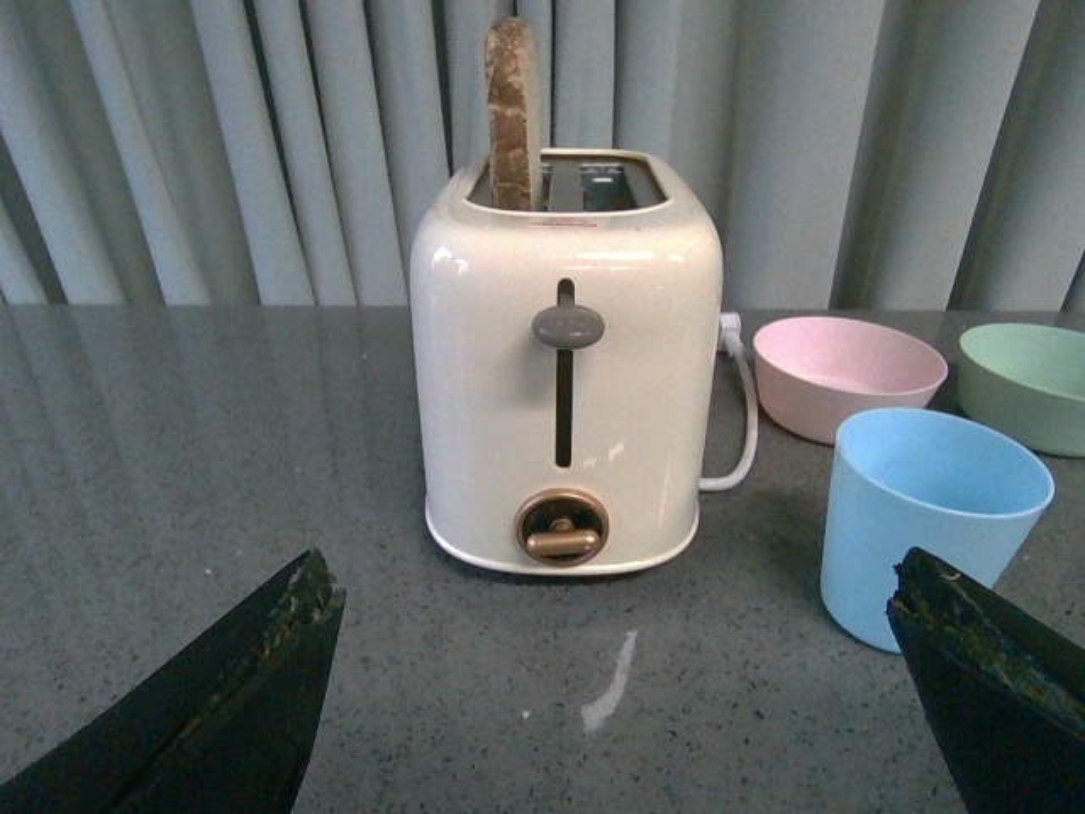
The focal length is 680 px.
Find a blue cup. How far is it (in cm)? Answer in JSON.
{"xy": [936, 482], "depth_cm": 29.8}
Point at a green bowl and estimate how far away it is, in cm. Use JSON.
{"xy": [1026, 355], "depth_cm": 47.7}
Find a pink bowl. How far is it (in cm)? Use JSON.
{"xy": [826, 368], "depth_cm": 48.8}
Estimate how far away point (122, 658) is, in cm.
27.6
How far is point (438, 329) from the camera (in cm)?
25.3
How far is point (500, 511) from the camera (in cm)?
28.1
